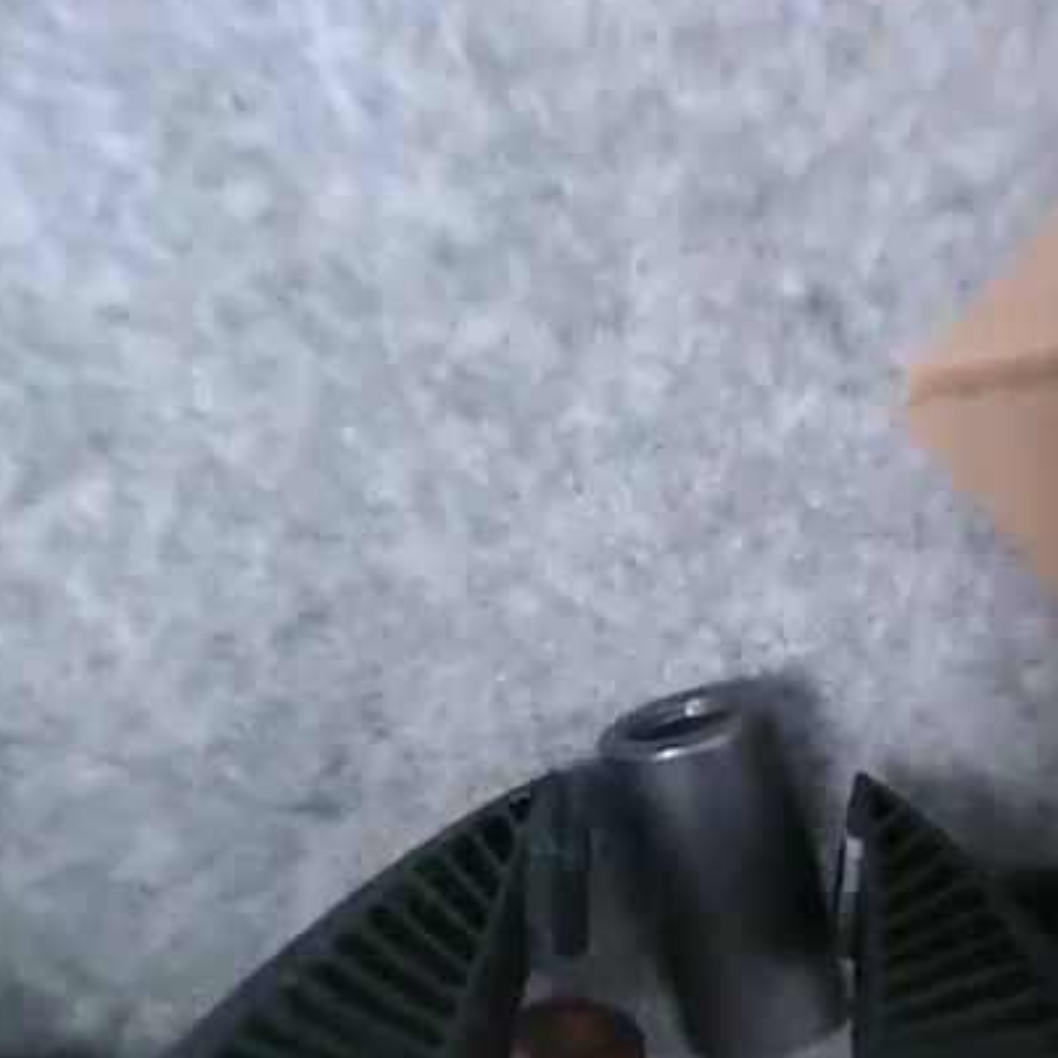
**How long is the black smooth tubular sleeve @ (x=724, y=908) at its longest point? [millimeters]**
37 millimeters or so.

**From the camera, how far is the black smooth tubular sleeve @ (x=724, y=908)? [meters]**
The camera is 0.113 meters from the black smooth tubular sleeve @ (x=724, y=908).

